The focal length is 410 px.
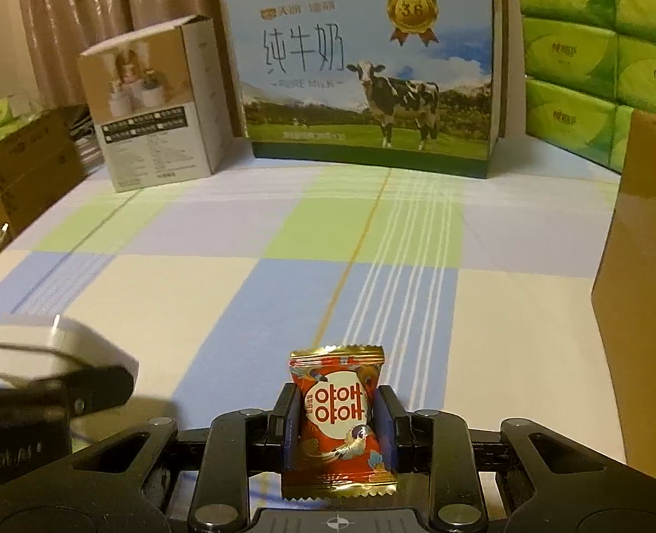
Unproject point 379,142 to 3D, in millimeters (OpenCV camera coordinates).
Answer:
(51, -125, 406)

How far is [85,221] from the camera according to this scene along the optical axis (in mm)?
416

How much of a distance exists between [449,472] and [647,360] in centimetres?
12.9

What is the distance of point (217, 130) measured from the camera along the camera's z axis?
0.462 meters

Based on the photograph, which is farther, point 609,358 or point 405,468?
point 609,358

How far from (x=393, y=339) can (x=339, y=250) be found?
0.323 ft

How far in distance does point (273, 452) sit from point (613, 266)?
7.53 inches

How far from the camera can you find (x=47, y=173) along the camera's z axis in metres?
0.999

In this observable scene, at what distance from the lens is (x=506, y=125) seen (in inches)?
18.92

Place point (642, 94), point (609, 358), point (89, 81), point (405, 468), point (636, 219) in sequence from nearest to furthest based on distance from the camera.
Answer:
point (405, 468) < point (636, 219) < point (609, 358) < point (642, 94) < point (89, 81)

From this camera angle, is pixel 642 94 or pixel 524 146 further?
pixel 524 146

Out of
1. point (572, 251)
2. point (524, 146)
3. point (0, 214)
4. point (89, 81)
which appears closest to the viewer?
point (572, 251)

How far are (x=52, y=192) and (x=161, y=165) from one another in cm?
85.9

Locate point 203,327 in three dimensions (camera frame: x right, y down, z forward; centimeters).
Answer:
(-8.0, 3.8, 25.8)

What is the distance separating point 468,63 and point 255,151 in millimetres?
262

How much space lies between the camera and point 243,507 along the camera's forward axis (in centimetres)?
5.8

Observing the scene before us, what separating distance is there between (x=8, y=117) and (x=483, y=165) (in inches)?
53.02

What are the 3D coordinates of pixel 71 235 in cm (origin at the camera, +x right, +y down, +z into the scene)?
(-28.0, -3.8, 39.4)

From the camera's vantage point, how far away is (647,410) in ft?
0.412

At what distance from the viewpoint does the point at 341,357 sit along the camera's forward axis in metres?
0.152

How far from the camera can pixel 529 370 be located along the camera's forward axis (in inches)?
7.85

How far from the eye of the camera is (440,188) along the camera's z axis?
1.220 ft

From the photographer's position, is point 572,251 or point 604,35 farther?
point 604,35
